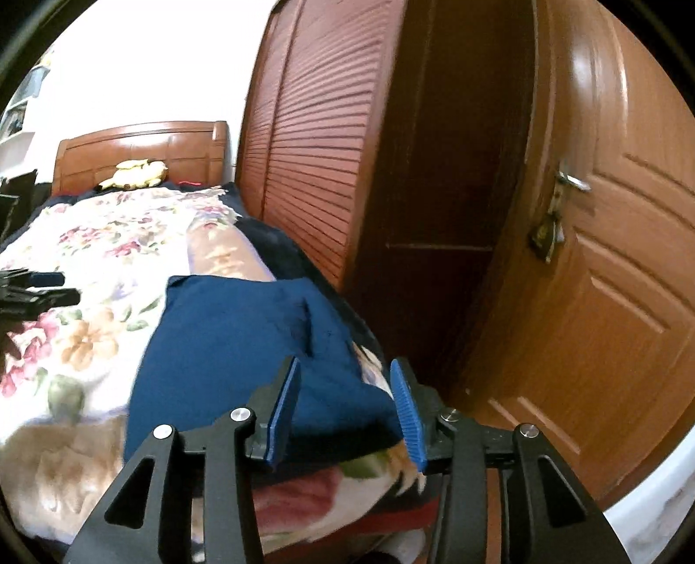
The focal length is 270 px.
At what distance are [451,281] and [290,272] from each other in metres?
0.410

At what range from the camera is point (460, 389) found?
2.941 ft

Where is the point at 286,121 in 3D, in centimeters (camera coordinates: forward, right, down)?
(79.2, -20.8, -55.3)

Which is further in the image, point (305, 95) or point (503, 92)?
point (305, 95)

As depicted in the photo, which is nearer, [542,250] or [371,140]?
[371,140]

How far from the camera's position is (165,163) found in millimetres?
1402

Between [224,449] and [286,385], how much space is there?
3.8cm

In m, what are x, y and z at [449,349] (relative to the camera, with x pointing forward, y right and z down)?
(0.844, 0.343, 0.224)

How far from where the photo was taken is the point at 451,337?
2.663 ft

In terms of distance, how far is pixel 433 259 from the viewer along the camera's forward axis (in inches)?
23.39

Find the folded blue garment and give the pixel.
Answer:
[242,347]

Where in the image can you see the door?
[610,303]

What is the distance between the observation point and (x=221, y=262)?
52.7 cm

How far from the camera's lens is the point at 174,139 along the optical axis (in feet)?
4.576

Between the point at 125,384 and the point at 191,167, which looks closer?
the point at 125,384

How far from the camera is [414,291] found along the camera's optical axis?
61.6 centimetres

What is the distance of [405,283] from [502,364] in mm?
494

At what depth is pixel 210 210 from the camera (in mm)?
784

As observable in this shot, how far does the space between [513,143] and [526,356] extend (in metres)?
0.631
